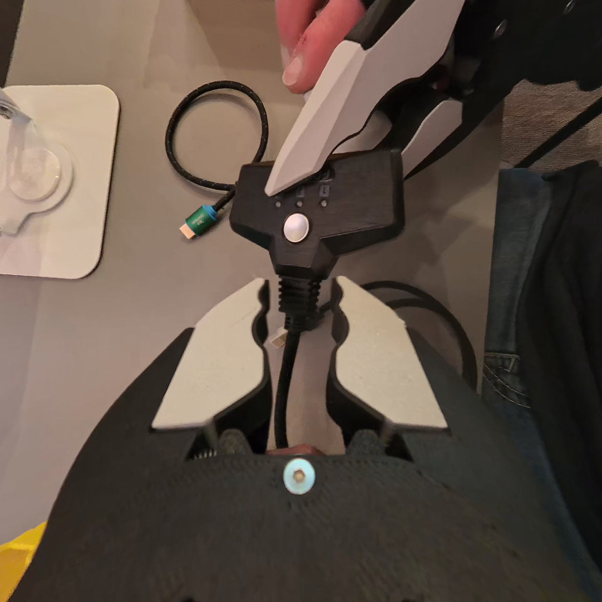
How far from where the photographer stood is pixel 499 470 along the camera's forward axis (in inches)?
2.09

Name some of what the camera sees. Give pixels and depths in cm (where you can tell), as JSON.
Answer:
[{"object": "braided cable", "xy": [169, 139]}, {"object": "green HDMI plug", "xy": [198, 223], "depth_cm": 26.1}, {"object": "black HDMI switch", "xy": [342, 221], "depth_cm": 11.9}, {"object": "clear stand", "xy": [55, 179]}]

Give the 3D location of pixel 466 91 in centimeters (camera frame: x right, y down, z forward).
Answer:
(8.3, -10.5, 12.7)

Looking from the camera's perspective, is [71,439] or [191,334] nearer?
[191,334]

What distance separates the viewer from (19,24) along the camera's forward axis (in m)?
0.315

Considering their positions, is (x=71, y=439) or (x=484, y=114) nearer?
(x=484, y=114)

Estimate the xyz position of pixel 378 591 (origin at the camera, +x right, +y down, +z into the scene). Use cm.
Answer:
(1.1, 4.2, 3.7)

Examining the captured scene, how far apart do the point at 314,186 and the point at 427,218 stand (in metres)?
0.177

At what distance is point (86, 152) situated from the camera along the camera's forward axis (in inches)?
11.37

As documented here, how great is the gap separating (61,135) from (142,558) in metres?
0.427

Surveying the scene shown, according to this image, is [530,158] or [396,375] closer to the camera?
[396,375]

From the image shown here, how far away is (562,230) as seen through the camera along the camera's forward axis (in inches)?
9.39

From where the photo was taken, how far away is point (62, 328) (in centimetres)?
28.0

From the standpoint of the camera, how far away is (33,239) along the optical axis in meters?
0.287

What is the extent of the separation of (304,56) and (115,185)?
0.275 meters

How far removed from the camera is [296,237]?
0.128 m

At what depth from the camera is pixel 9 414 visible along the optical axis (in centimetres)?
27.8

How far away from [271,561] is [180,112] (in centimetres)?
36.9
